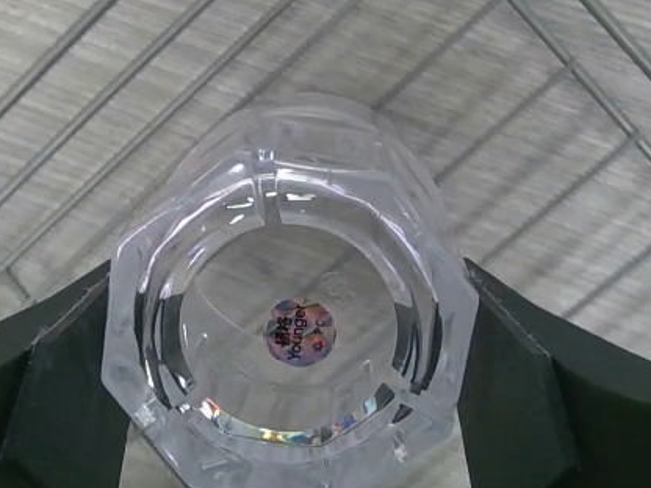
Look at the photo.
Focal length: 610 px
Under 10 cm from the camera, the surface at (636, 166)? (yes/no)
No.
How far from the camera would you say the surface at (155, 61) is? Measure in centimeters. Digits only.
22.0
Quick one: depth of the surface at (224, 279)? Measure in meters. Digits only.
0.229
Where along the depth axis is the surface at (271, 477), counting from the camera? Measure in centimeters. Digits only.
11.5
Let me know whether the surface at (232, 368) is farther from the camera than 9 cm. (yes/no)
Yes.
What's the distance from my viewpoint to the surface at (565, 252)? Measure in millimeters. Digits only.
215
